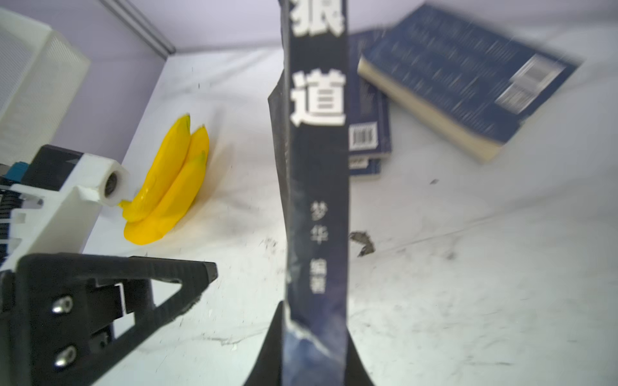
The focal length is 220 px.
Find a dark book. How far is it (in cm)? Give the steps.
Location: (473, 81)
Opposite edges: (398, 23), (532, 113)
Span in the image = sqrt((532 - 398)**2 + (113 - 23)**2) = 161 px
Real span ~ 18.0 cm
Distance = focal length * real span / span in the image = 220 * 18.0 / 161 = 24.6 cm
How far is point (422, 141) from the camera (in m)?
0.260
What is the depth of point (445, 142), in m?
0.251
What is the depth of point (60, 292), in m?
0.103
